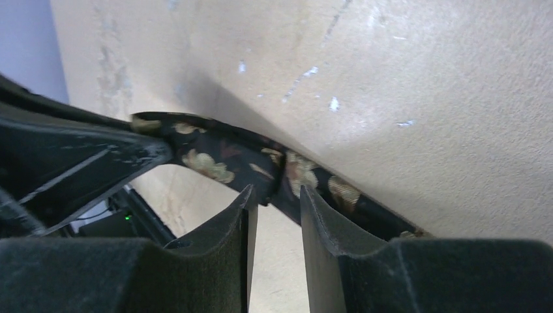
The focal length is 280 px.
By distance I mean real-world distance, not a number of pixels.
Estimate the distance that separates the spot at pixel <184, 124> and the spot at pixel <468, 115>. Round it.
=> Around 15 cm
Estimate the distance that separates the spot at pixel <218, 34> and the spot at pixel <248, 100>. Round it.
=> Around 5 cm
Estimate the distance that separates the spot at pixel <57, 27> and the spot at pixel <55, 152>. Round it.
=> Around 39 cm
